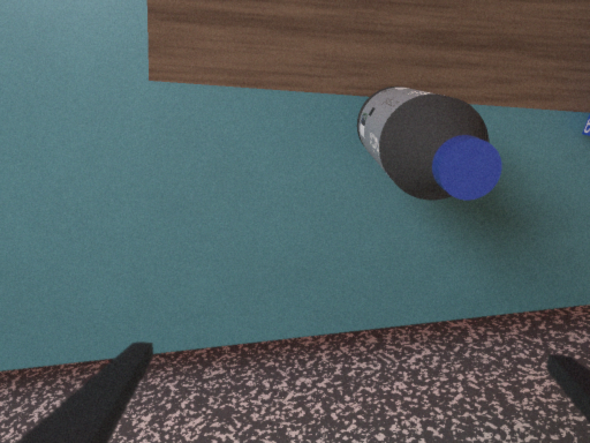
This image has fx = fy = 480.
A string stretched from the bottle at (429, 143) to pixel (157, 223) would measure 27.9 centimeters.
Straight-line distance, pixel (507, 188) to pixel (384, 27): 18.0 centimeters.
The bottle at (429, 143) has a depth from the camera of 25.6 centimeters.
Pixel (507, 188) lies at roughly 43.6 centimeters from the camera.
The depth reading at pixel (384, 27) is 39.4 centimeters.
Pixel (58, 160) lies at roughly 42.9 centimeters from the camera.
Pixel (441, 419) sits 49.7 centimeters from the camera.
